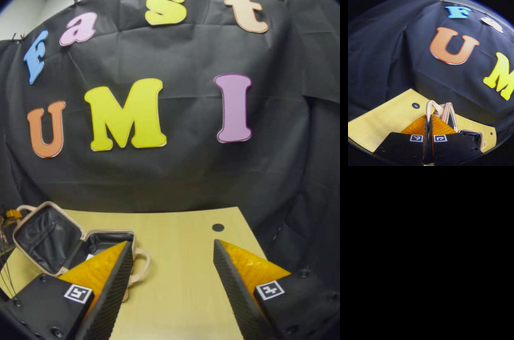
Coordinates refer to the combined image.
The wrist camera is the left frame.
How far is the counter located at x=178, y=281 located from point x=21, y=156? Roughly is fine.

About 109 cm, straight-line.

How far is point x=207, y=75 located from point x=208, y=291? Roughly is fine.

About 88 cm, straight-line.

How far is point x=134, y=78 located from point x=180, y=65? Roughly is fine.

About 19 cm, straight-line.

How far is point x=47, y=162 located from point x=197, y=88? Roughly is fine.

About 84 cm, straight-line.

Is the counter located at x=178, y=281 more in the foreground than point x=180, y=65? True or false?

true

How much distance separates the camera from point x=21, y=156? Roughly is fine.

Estimated at 90 cm.

